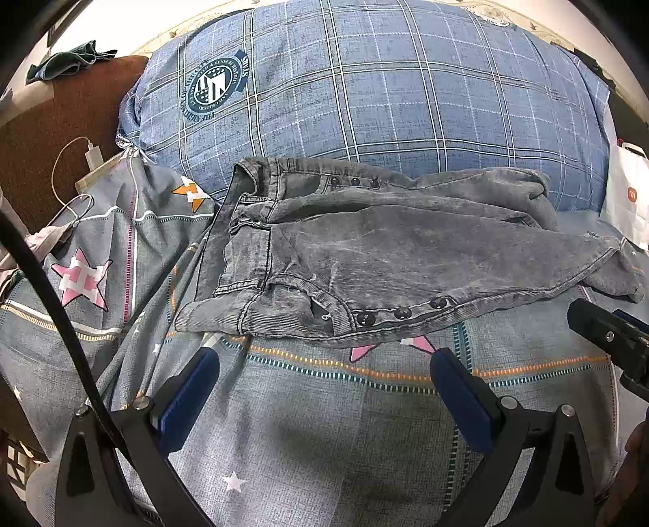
> whats closer to the camera the point at [452, 240] or the point at [263, 198]
[A] the point at [452, 240]
[B] the point at [263, 198]
A
> Say the depth of the point at [320, 139].
[A] 0.373 meters
[B] 0.226 meters
A
> Which is more close to camera, the point at [346, 225] or the point at [233, 140]?
[A] the point at [346, 225]
[B] the point at [233, 140]
A
> distance camera the point at [366, 150]
[A] 0.103 meters
[B] 0.244 meters
[C] 0.375 meters
[D] 0.158 meters
C
